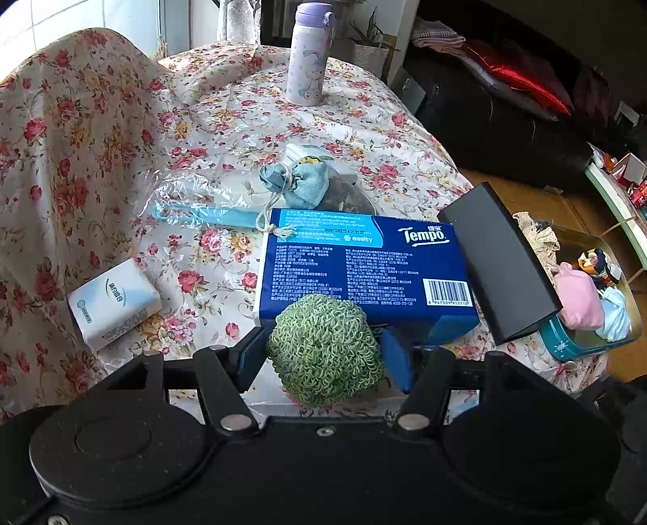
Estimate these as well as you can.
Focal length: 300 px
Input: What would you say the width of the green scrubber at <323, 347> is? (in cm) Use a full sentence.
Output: The real width of the green scrubber at <323, 347> is roughly 4.8 centimetres.
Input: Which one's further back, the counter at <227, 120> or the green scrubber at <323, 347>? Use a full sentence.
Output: Seen from the camera, of the counter at <227, 120> and the green scrubber at <323, 347> the further one is the counter.
